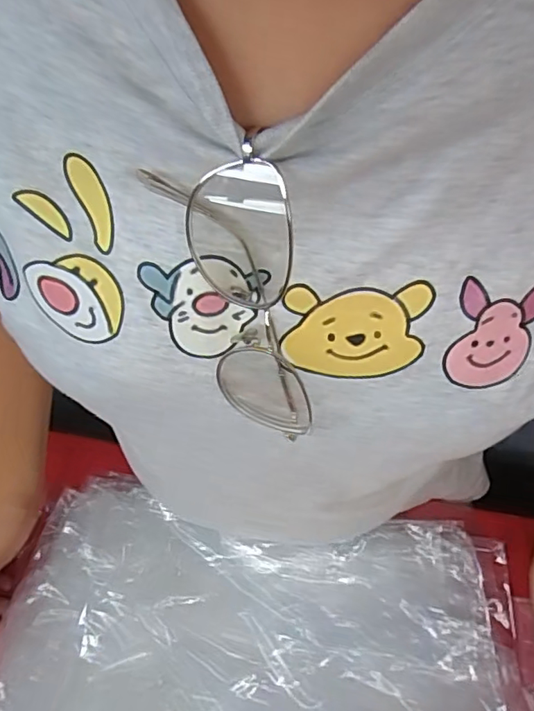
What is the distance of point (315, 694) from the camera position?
43.9 centimetres

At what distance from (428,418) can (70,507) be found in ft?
1.315

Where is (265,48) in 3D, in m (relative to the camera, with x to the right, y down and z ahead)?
(-0.001, -0.098, 0.168)

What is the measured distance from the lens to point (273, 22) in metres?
0.164

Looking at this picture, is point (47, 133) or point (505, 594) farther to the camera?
point (505, 594)

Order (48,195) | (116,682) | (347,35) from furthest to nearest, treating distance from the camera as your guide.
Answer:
(116,682) > (48,195) > (347,35)

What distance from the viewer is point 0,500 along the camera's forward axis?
453mm

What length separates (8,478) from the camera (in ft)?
1.497

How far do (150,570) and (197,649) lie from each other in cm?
7.8

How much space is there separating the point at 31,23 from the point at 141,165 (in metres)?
0.054

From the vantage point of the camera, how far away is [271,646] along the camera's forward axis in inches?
18.17

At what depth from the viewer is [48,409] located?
49.0 cm

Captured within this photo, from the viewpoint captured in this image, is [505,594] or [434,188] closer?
[434,188]

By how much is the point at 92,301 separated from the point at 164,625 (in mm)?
335

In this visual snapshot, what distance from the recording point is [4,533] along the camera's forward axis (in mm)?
448

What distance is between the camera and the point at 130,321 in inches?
8.96

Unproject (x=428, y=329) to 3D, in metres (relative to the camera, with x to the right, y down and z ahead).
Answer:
(0.066, -0.011, 0.216)

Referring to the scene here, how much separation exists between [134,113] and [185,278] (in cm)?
6.4

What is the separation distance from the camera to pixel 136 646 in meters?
0.436

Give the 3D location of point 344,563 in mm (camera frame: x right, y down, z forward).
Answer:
(72, 193, 490)

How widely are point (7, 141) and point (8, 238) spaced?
4.0cm

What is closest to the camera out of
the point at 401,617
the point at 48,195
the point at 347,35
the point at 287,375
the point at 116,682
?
the point at 347,35
